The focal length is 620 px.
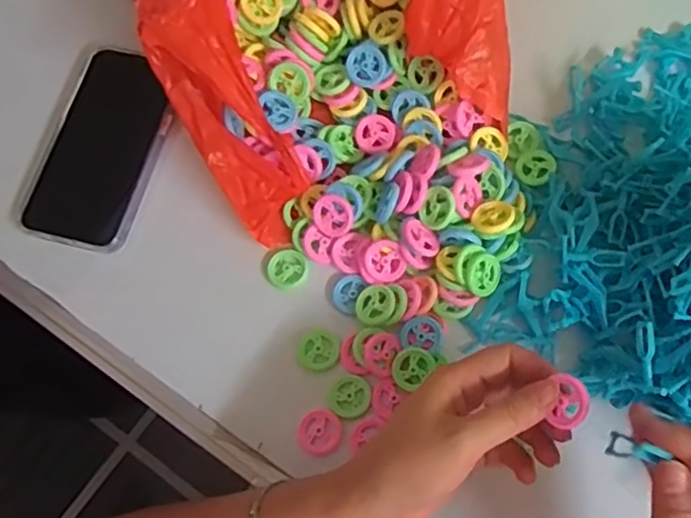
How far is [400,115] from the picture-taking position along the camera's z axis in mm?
477

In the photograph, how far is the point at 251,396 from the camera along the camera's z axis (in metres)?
0.440

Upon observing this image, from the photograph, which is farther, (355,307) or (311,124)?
(311,124)

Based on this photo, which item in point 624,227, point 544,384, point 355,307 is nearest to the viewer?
point 544,384

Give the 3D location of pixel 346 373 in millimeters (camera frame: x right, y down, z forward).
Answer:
(2, 80, 433)

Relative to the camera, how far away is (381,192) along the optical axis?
0.455 m

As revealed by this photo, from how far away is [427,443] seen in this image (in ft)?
1.031

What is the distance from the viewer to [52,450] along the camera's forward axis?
1094mm

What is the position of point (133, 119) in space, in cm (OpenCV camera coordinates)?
(-15.7, -10.5, 51.8)

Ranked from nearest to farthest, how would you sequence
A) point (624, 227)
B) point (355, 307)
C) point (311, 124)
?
point (624, 227)
point (355, 307)
point (311, 124)

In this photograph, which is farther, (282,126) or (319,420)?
(282,126)

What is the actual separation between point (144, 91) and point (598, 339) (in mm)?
385

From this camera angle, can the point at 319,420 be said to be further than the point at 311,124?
No

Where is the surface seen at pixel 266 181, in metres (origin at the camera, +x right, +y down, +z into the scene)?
(-0.053, -0.054, 0.461)

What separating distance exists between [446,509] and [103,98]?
401 mm

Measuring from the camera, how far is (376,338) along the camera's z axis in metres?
0.422

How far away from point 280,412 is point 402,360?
0.091 meters

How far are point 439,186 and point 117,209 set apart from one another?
0.245 m

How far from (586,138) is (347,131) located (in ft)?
0.585

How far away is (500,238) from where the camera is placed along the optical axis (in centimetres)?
42.2

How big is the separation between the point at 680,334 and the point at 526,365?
96mm

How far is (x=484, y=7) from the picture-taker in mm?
415

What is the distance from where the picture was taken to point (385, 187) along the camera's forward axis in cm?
45.2
